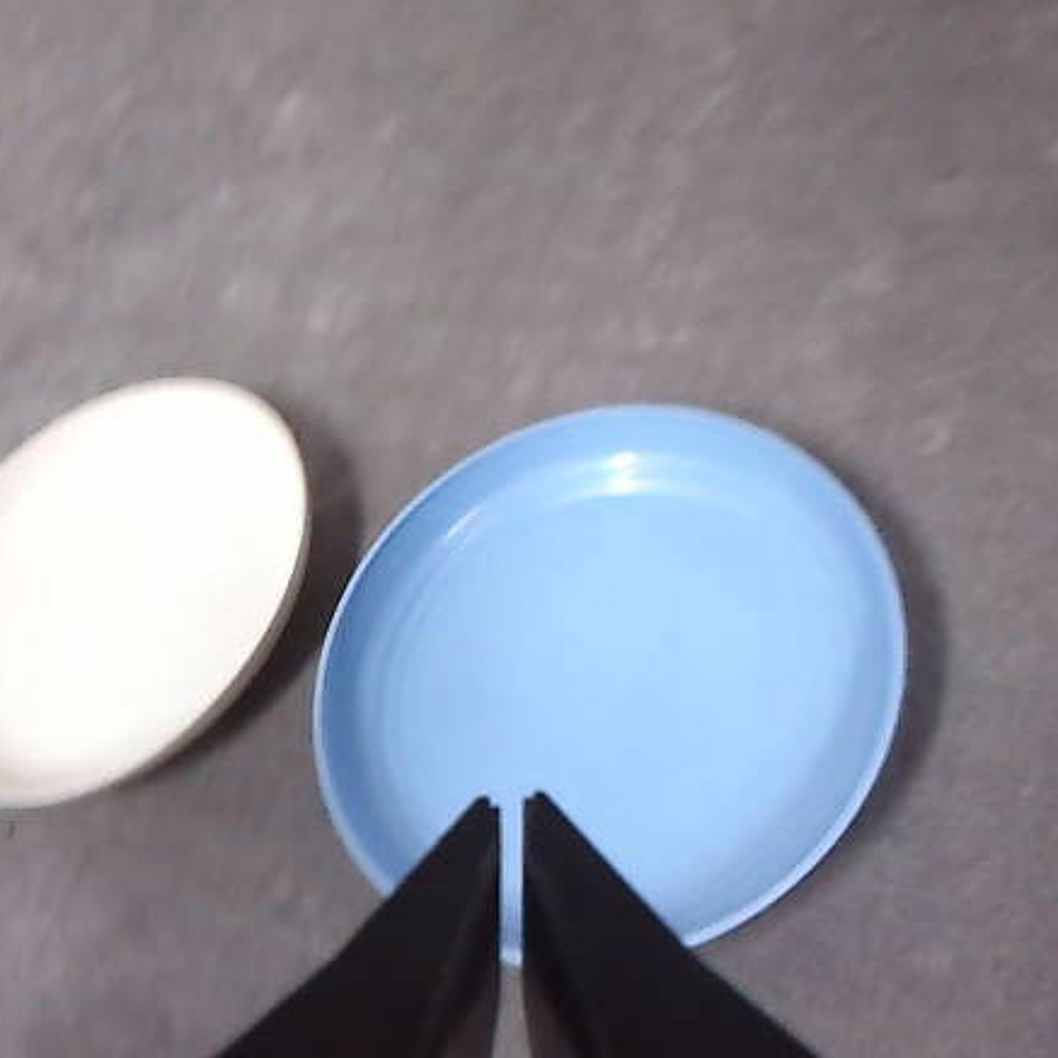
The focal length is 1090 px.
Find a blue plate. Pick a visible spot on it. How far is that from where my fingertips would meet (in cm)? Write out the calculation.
Where the fingertips would meet: at (514, 832), depth: about 12.3 cm
Blue plate: at (628, 616), depth: about 38.6 cm
Forward = object depth - fingertip depth = 38.6 - 12.3 = 26.3 cm
Right of the fingertips: about 4.2 cm
Down from the fingertips: about -1.3 cm
Total distance = sqrt(forward^2 + right^2 + down^2) = sqrt(26.3^2 + 4.2^2 + (-1.3)^2) = 26.7 cm
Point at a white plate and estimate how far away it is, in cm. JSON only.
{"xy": [107, 587], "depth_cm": 48.4}
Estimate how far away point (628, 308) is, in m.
0.464
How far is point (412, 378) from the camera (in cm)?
49.0
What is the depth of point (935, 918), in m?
0.308
